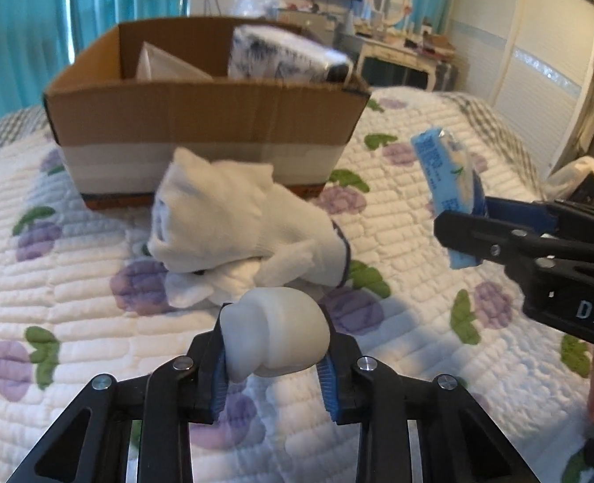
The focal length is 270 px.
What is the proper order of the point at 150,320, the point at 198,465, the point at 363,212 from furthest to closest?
the point at 363,212 → the point at 150,320 → the point at 198,465

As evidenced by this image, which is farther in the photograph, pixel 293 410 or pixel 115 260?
pixel 115 260

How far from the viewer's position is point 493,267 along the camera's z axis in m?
0.205

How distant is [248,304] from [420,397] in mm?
62

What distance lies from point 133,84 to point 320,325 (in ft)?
0.477

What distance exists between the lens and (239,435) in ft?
0.347

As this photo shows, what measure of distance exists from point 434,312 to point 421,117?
0.284 meters

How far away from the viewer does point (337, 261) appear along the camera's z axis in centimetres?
16.9

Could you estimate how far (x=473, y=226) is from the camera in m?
0.105

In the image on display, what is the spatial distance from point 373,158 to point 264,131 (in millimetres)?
166

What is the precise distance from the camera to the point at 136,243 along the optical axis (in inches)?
6.63

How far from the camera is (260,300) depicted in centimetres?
8.5

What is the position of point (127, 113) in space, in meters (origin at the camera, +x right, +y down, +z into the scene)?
(-0.093, -0.073, 0.119)

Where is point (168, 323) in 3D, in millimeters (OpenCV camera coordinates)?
(-73, 48, 140)

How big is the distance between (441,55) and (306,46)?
88.46 inches

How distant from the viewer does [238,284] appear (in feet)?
0.496

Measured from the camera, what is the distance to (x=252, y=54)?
0.153m

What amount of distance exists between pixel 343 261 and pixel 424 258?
9.1 cm

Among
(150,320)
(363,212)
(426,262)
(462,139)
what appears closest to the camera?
(150,320)

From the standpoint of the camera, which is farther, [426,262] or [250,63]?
[426,262]

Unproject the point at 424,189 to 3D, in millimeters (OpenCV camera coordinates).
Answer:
(139, -56, 270)

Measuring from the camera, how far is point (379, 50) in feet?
4.797

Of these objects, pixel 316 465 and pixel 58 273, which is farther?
pixel 58 273
